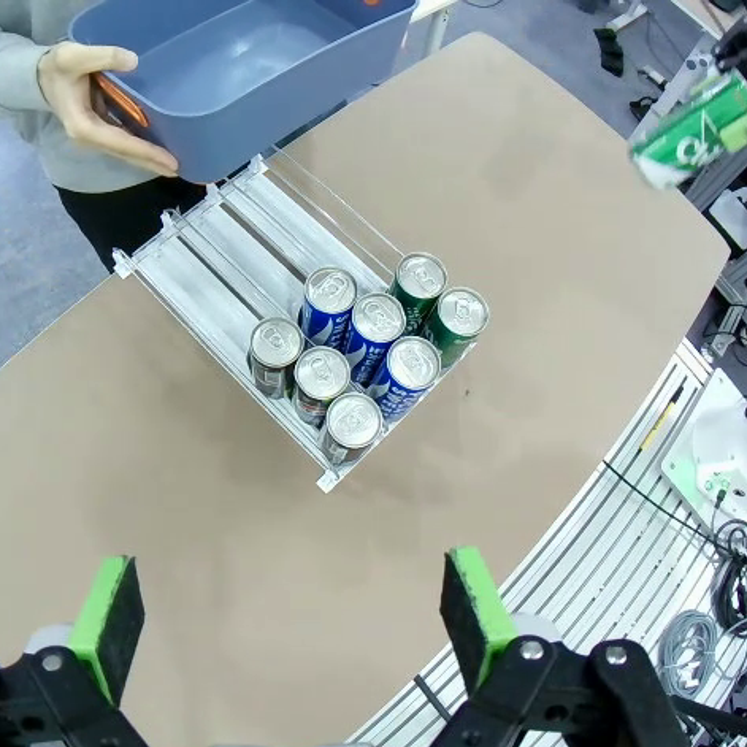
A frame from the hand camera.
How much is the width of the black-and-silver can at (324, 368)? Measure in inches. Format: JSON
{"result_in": 2}
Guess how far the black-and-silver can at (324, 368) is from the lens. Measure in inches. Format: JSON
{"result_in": 21}
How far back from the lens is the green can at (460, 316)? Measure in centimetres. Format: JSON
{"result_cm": 53}
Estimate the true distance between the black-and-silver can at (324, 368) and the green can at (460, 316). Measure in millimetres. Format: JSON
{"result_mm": 142}
